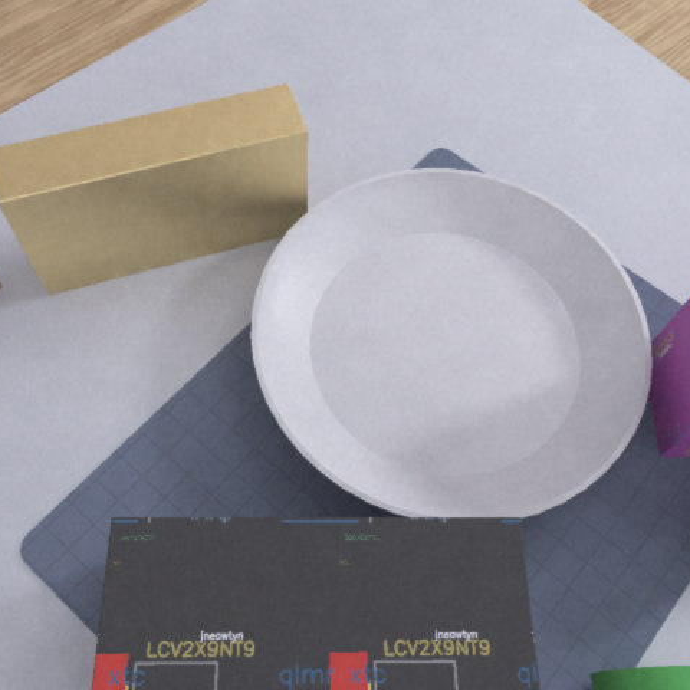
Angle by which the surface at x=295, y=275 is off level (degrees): 36
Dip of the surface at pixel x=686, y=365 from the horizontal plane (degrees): 90
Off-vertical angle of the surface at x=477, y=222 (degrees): 59
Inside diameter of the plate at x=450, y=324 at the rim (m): 0.226
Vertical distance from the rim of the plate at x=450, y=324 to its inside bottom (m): 0.024
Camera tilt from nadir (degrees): 27
